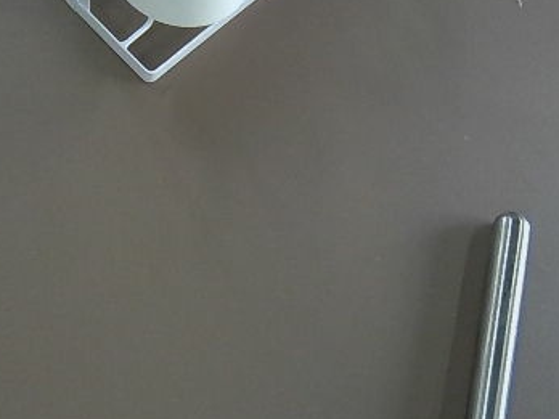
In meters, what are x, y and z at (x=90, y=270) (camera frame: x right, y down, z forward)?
(-0.110, 0.036, 0.438)

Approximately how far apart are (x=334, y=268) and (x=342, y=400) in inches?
3.20

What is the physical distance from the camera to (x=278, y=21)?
51.0 cm

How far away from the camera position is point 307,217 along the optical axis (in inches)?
18.85

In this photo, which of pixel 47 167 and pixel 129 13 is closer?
pixel 47 167

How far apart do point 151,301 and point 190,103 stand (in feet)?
0.424

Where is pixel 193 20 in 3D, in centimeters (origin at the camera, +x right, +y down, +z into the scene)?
(-4.5, -10.0, 39.4)

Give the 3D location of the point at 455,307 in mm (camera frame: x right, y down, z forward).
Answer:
(115, 64, 488)

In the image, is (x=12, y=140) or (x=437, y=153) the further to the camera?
(x=437, y=153)

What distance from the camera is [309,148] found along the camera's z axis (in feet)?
1.614

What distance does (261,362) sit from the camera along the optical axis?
1.469 ft

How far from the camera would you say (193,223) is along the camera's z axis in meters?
0.460

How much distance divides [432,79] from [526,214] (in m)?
0.115

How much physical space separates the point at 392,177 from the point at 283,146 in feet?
0.253

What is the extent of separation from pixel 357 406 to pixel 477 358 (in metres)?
0.085

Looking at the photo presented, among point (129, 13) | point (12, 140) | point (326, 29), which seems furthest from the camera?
point (326, 29)

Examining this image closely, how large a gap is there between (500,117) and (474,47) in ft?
0.183

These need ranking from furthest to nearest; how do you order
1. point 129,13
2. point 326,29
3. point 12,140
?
1. point 326,29
2. point 129,13
3. point 12,140

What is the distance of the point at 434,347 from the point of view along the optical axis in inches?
18.78

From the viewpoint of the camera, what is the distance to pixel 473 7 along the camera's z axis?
1.813 feet

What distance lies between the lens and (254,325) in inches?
17.82

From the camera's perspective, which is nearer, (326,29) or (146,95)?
(146,95)

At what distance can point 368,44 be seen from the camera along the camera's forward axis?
0.523 meters
